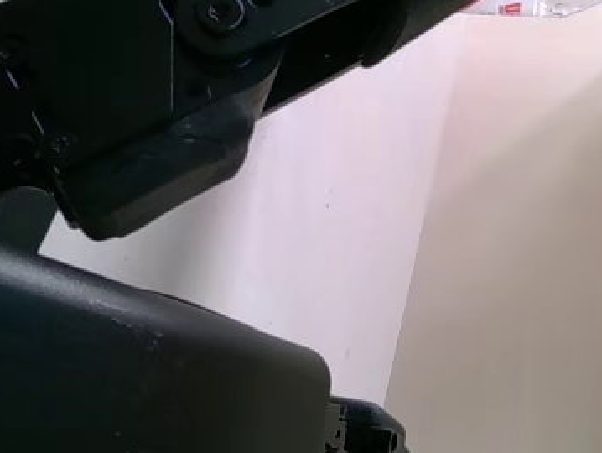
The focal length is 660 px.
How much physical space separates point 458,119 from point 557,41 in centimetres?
17.7

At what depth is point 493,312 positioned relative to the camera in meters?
0.837

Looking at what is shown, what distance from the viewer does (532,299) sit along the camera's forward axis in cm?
83.4

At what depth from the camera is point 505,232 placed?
0.860 metres

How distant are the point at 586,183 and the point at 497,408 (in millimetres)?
307

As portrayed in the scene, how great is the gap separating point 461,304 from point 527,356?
98 millimetres

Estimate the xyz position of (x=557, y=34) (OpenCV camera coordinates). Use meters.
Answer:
(0.355, -0.266, 0.903)

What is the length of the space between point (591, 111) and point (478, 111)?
14.5 centimetres

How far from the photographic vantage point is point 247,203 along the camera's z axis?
1.096 ft

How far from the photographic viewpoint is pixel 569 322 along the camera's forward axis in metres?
0.820

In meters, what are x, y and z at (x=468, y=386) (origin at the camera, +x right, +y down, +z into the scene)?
(0.205, 0.196, 0.826)

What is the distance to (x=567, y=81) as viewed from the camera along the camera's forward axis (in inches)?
34.96

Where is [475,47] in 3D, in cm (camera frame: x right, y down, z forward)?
(24.4, -25.1, 91.6)

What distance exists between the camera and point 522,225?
85.8 centimetres

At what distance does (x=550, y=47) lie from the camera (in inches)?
35.45

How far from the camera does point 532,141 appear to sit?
88.1 centimetres
